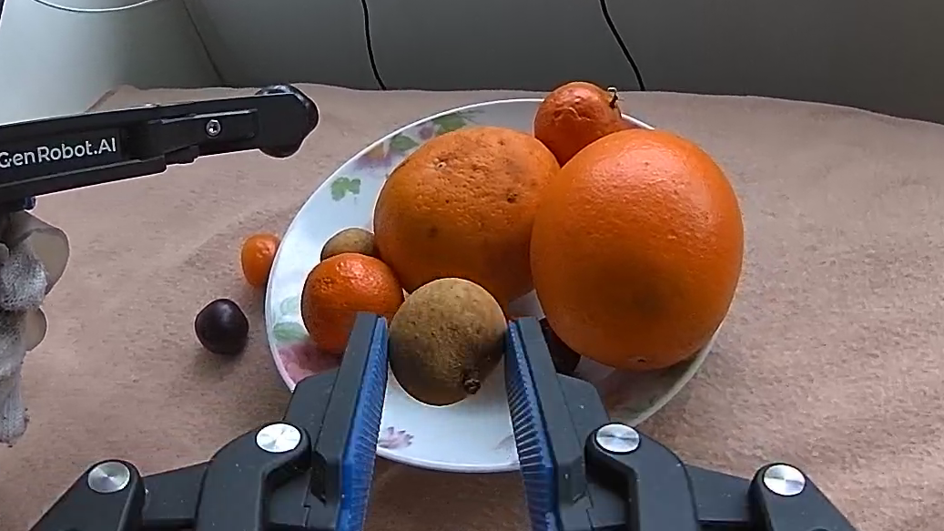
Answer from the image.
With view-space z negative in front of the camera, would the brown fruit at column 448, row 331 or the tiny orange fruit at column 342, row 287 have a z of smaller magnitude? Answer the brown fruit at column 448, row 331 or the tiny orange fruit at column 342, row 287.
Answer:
The brown fruit
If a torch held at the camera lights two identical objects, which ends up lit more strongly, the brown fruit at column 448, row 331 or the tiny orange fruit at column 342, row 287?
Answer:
The brown fruit
